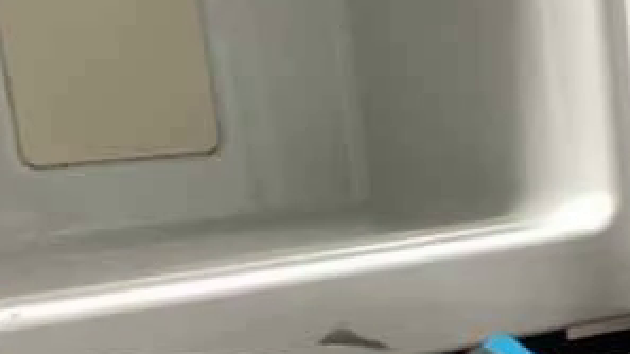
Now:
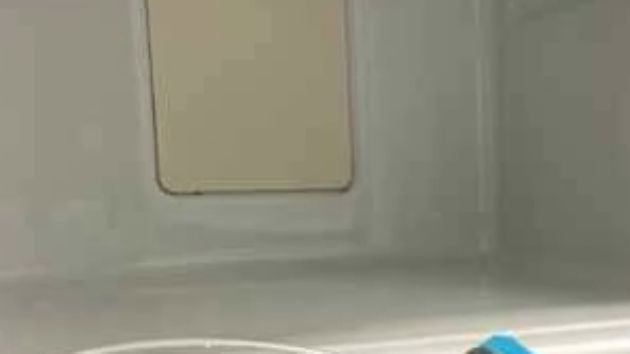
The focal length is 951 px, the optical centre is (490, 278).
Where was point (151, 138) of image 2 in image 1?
[11, 116]
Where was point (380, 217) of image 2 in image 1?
[251, 176]
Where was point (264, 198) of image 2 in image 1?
[132, 166]
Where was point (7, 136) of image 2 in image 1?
out of view
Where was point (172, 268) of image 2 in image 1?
[47, 241]
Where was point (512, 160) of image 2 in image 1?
[373, 109]
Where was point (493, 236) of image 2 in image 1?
[365, 185]
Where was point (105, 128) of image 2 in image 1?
out of view
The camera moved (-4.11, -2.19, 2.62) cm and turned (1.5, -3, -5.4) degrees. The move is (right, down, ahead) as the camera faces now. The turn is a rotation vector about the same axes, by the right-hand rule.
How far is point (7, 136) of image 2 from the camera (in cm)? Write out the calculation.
In image 1: out of view, so can't triangulate
Depth ~ 45.4 cm
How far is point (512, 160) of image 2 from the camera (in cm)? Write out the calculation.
In image 1: (373, 109)
Lens distortion: small
Without the rotation = (373, 109) rotated by (-1.5, 3, 5.4) degrees = (439, 127)
Shift in x = 439 - 512 = -73 px
Pixels from centre = 439 - 490 = -51 px
Depth = (focal length * move right - pixels from centre * move ahead) / shift = (951 * (-4.11) - (-51) * 2.62) / (-73) = (-3908.61 - (-133.62)) / (-73) = -3774.99 / (-73) = 51.7 cm
